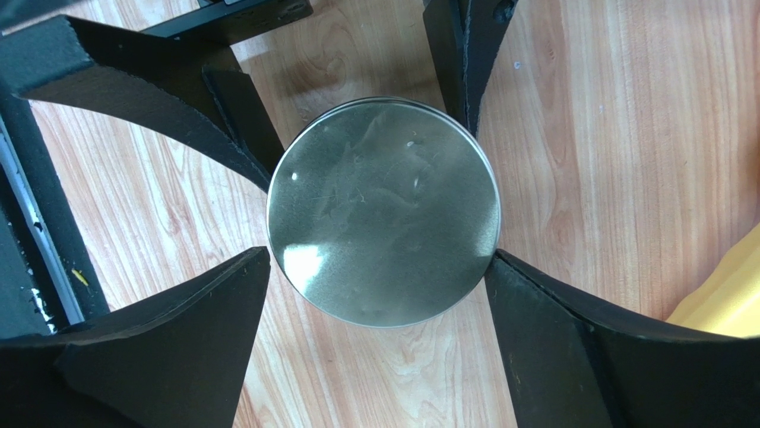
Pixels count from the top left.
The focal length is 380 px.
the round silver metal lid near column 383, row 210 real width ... 7.9 centimetres
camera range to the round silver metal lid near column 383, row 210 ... 13.0 centimetres
